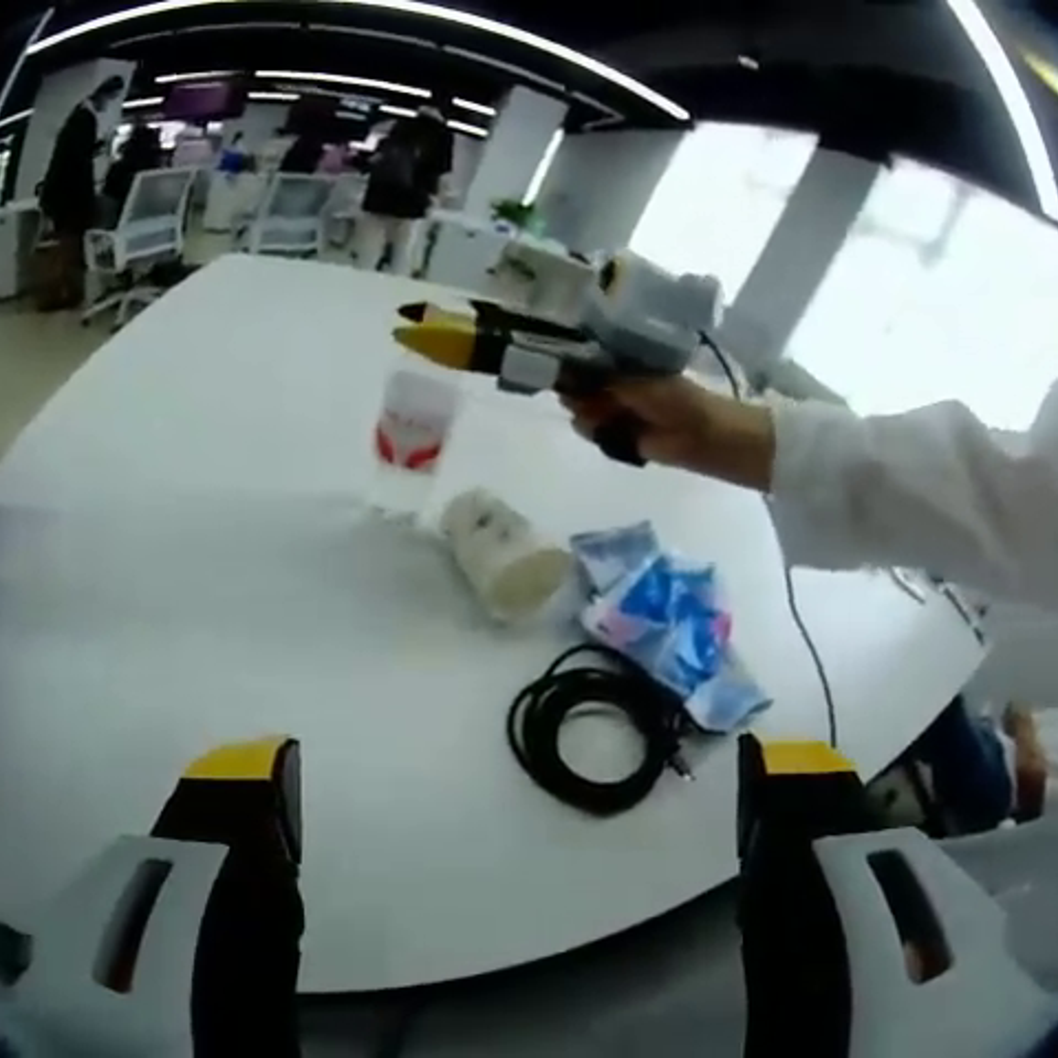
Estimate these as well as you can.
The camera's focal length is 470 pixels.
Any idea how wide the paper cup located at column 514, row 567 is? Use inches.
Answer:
2.3
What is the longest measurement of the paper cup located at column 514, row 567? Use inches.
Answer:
3.9
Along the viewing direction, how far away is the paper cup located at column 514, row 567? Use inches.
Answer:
11.8
